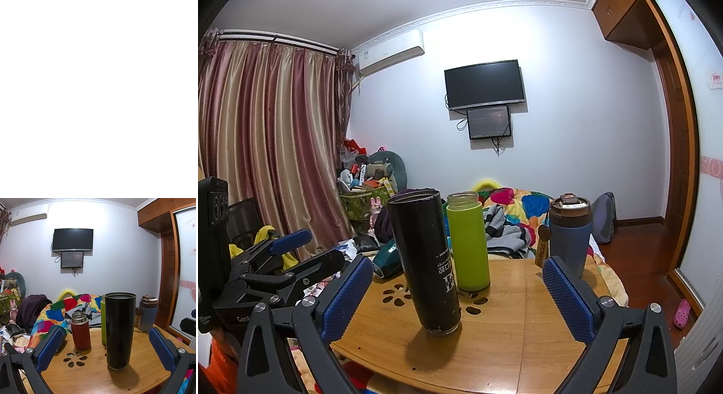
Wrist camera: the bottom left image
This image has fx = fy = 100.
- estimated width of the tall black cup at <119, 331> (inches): 2.3
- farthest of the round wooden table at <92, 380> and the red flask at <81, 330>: red flask
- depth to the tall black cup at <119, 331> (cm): 19.8
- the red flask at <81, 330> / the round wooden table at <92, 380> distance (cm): 15.6
